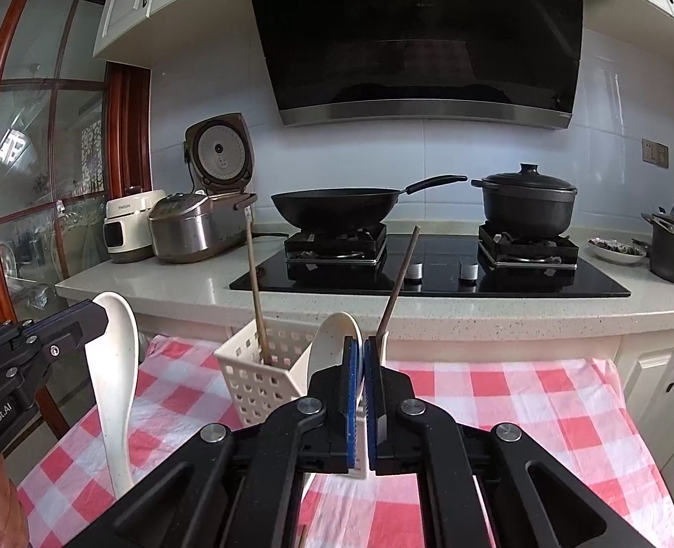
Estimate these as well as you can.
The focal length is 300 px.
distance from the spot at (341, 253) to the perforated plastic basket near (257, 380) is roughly 45 centimeters
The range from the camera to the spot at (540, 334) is 38 centimeters.
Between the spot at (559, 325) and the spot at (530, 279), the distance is 16 centimeters.
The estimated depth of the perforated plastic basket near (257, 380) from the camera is 26 centimeters.
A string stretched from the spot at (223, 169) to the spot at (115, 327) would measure 96 centimeters.
